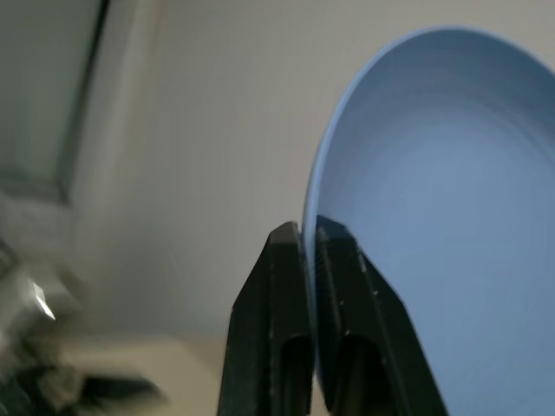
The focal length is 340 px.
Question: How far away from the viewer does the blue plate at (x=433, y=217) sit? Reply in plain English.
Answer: The blue plate at (x=433, y=217) is at a depth of 13.5 centimetres.

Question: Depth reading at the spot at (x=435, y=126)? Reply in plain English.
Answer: Along the camera's viewing axis, the spot at (x=435, y=126) is 14.1 centimetres out.

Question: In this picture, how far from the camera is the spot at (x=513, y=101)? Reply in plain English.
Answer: The spot at (x=513, y=101) is at a depth of 15.4 centimetres.

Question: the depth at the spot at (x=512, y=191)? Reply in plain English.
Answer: The distance between the lens and the spot at (x=512, y=191) is 15.1 centimetres.

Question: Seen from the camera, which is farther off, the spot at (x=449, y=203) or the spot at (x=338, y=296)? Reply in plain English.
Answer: When the spot at (x=449, y=203) and the spot at (x=338, y=296) are compared by camera distance, the farther is the spot at (x=449, y=203).

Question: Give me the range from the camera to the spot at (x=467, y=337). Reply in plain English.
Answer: From the lens, the spot at (x=467, y=337) is about 13.1 centimetres away.

